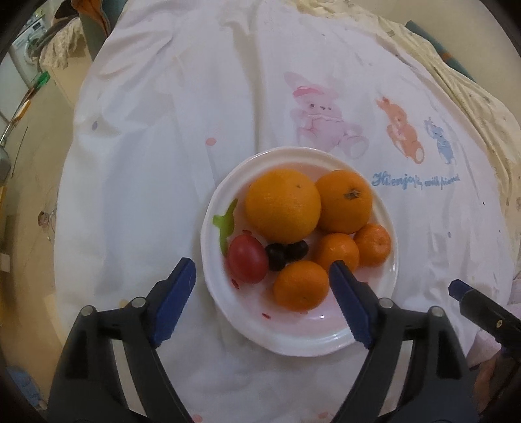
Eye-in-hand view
Prompt: Looking at the picture, is the small dark fruit seen at (295, 252) down or up from the white plate seen at (321, 331)? Just say which.
A: down
B: up
Response: B

Prompt: For moving the red tomato seen at (246, 259) to the white plate seen at (321, 331), state the direction in the image: up or down.
A: up
B: down
Response: B

